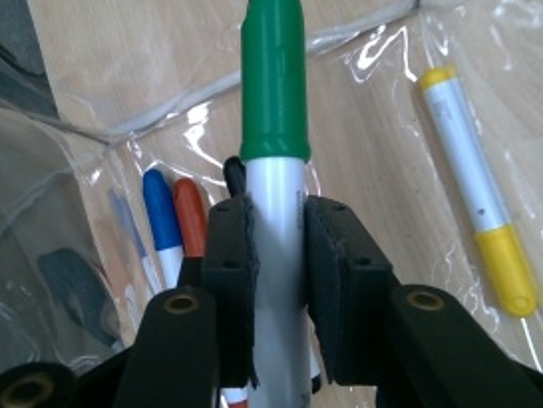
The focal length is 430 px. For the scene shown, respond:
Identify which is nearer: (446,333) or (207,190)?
(446,333)

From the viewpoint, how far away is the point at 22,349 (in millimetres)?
247

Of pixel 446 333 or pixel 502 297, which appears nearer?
pixel 446 333

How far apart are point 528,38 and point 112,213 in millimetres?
254

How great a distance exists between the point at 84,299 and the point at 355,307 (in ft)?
0.78

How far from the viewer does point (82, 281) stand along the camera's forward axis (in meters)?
0.27

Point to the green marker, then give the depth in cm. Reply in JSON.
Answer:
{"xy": [275, 112], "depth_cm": 10.6}

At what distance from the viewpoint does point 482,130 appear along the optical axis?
0.24m

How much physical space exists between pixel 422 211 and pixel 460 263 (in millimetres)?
34

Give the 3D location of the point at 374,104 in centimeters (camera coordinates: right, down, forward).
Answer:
(5.8, -5.6, 24.7)

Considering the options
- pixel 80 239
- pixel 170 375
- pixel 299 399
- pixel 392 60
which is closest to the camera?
pixel 170 375

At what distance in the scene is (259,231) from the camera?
0.10 m

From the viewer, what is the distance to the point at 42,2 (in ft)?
0.87

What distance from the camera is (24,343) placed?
0.818 feet

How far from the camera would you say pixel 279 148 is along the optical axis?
4.12 inches

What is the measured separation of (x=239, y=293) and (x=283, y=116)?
0.05 m

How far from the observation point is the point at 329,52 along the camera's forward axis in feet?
0.82

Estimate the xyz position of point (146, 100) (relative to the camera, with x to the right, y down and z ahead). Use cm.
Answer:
(-7.6, -6.3, 25.7)
